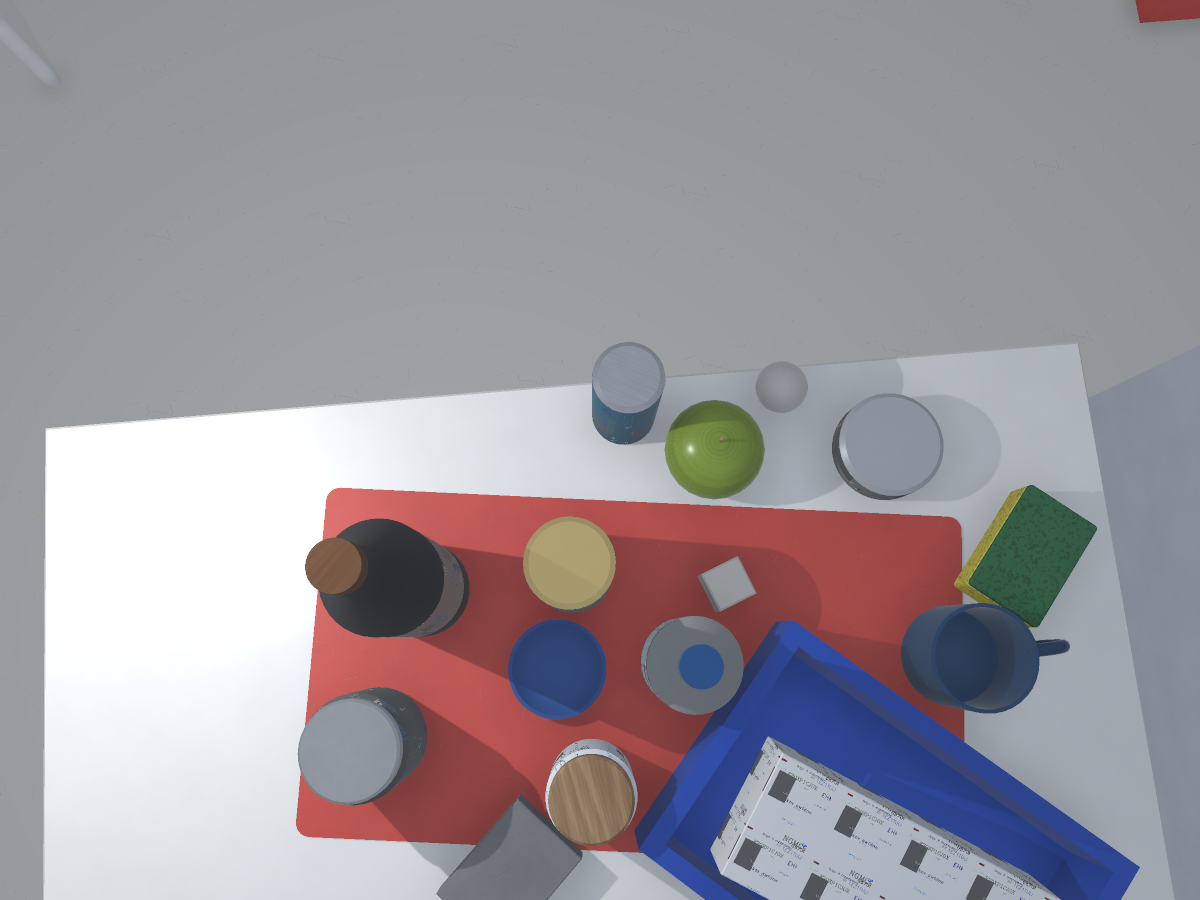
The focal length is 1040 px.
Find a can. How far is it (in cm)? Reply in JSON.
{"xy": [569, 564], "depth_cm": 73.2}
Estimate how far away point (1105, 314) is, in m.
1.868
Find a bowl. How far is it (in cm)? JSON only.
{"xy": [557, 669], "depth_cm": 83.4}
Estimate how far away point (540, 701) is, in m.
0.827
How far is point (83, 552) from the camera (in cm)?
85.3
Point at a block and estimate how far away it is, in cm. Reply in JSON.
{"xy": [726, 584], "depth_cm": 81.9}
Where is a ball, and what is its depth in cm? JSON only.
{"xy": [781, 387], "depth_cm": 83.9}
